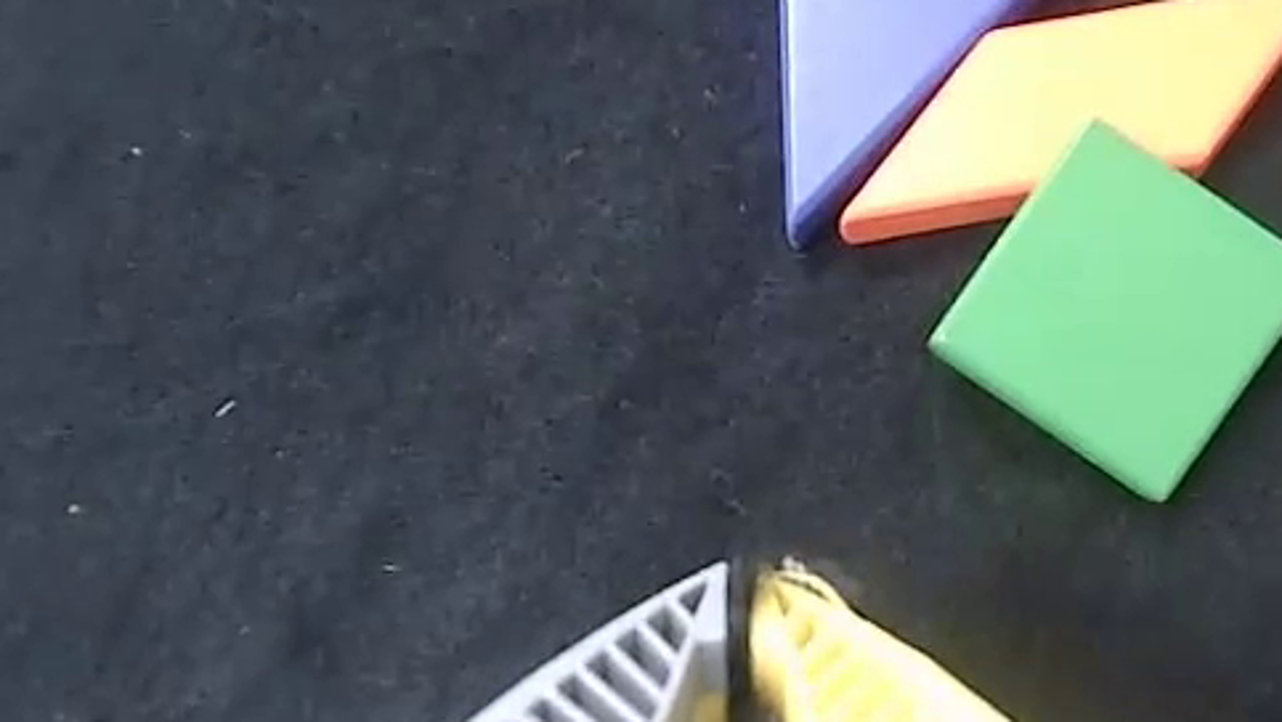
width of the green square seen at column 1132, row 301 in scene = 34 millimeters.
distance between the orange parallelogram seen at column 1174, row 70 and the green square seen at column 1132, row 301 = 34 millimeters.
